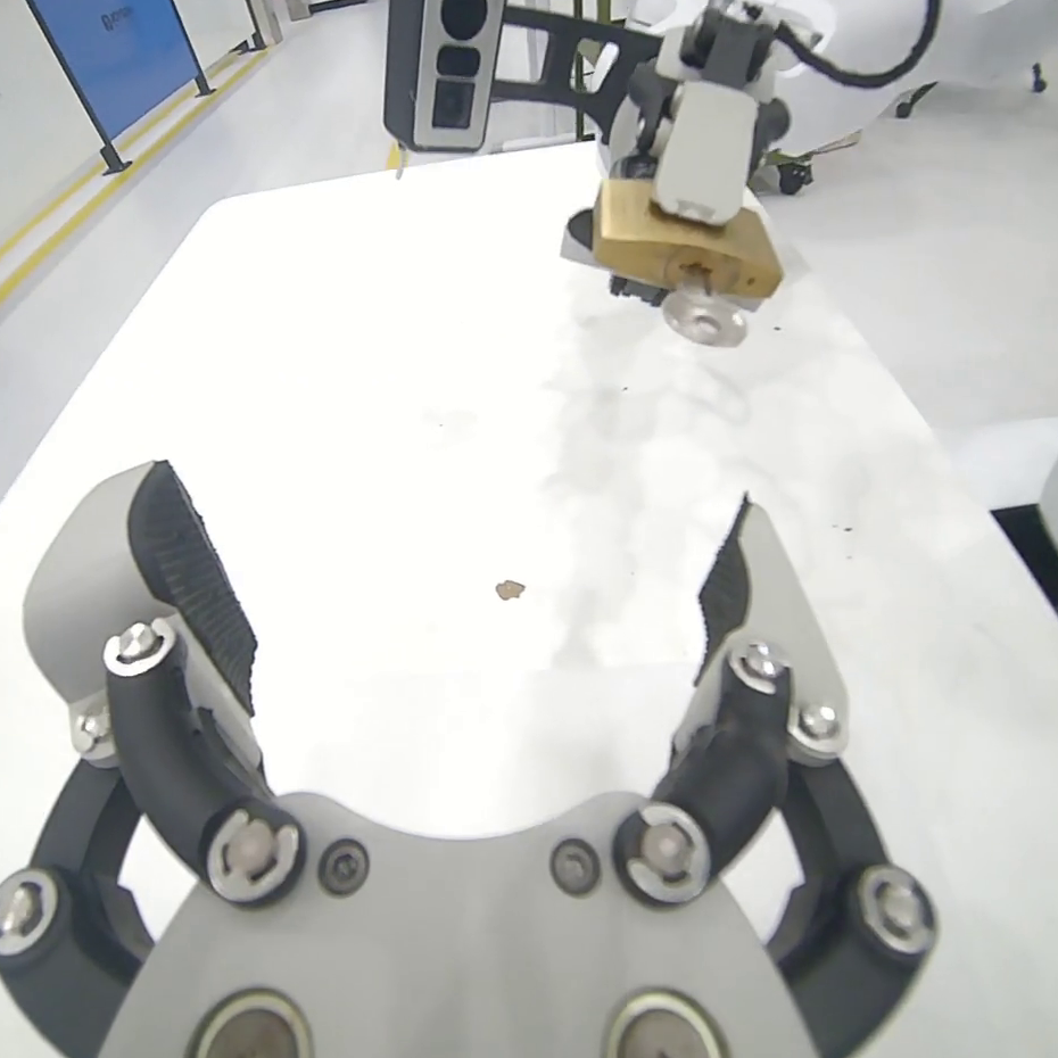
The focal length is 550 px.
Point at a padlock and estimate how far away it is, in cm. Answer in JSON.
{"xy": [683, 239], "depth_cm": 12.6}
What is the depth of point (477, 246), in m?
0.492
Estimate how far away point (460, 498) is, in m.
0.312
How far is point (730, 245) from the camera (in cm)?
12.7
